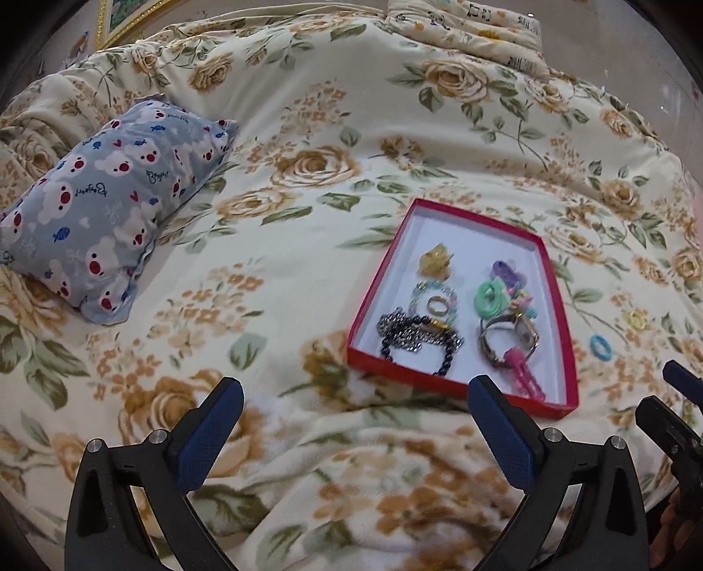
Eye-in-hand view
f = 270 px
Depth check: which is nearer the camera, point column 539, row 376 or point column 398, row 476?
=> point column 398, row 476
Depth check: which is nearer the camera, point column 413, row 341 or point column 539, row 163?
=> point column 413, row 341
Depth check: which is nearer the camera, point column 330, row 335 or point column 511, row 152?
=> point column 330, row 335
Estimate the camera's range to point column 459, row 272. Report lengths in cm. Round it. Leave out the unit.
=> 31
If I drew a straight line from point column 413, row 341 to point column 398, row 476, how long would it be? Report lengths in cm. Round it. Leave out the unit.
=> 12
